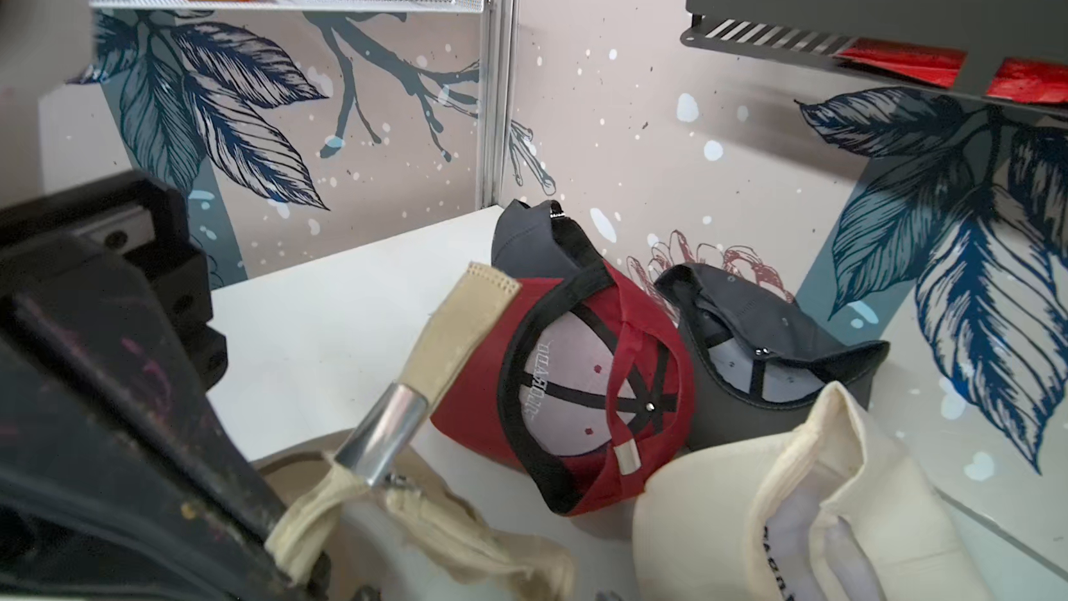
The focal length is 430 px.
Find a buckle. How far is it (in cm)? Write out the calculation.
Position in the image: (387, 433)
Edges: (364, 417), (404, 446)
Span in the image = √((404 - 364)² + (446 - 417)²) = 49 px
True span ≈ 1.1 cm
Depth = focal length · true span / span in the image = 430 · 1.1 / 49 = 9.7 cm
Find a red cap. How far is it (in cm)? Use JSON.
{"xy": [593, 386], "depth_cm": 46.9}
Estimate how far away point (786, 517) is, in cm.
33.5
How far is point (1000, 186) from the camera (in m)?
0.37
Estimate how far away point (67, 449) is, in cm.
7.5
